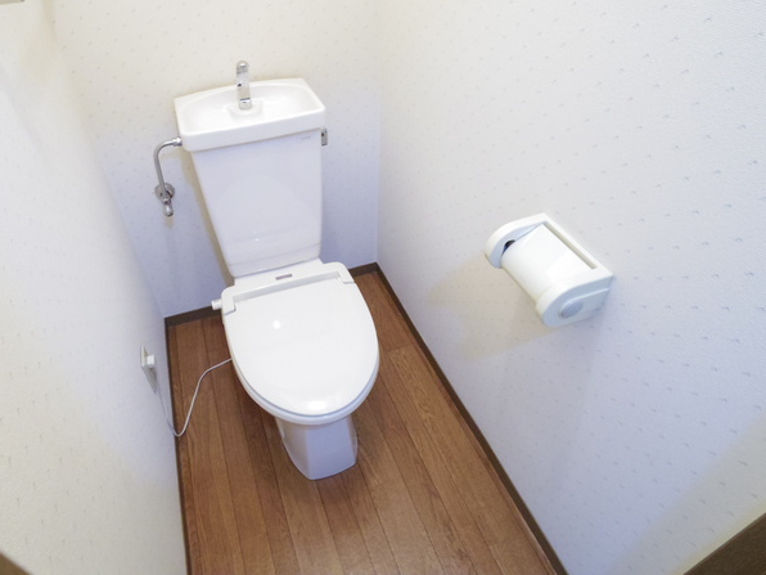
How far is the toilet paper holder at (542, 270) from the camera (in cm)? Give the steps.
Opposite edges: (504, 225), (594, 315)
True size ~ 21.4 cm
Size in pixels = sqrt((594 - 504)**2 + (315 - 225)**2) = 127 px
Focal length ~ 470 px
Depth = focal length * true size / size in pixels = 470 * 21.4 / 127 = 79.2 cm
